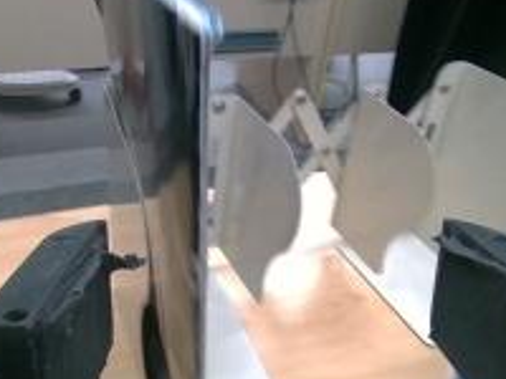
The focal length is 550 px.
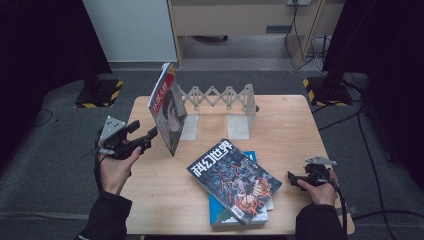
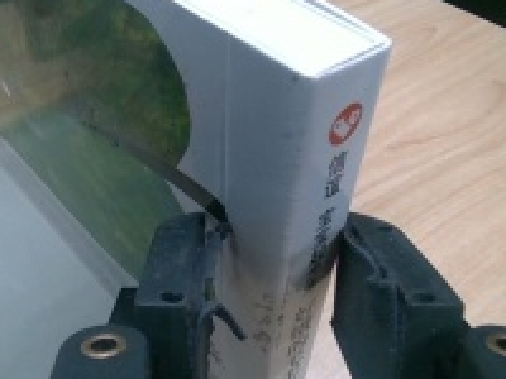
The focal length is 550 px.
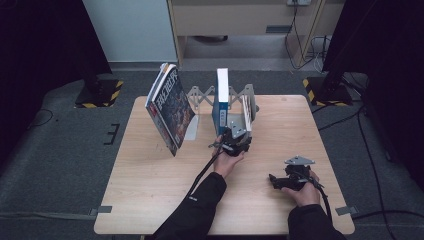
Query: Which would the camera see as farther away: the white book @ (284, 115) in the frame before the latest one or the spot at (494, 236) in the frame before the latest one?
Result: the spot at (494, 236) in the frame before the latest one
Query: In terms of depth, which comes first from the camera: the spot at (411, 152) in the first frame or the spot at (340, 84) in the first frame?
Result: the spot at (411, 152) in the first frame
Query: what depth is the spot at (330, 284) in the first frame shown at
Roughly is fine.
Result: 0.5 meters
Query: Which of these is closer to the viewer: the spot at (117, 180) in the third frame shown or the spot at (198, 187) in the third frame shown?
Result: the spot at (198, 187) in the third frame shown
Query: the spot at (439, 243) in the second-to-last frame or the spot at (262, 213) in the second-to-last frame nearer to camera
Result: the spot at (262, 213) in the second-to-last frame
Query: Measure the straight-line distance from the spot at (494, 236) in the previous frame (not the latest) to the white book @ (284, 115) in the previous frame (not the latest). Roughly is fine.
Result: 0.2 meters
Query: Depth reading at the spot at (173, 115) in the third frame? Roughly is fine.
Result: 0.1 meters
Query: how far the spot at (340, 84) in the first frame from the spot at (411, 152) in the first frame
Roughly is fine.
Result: 1.9 meters
